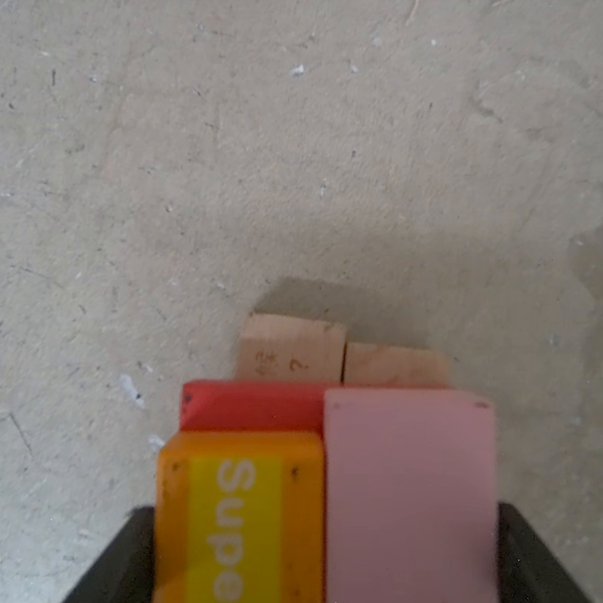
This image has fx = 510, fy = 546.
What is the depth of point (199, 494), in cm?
8.5
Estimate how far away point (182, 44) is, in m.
0.143
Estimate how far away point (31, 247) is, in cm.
13.3
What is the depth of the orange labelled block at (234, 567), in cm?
8.2
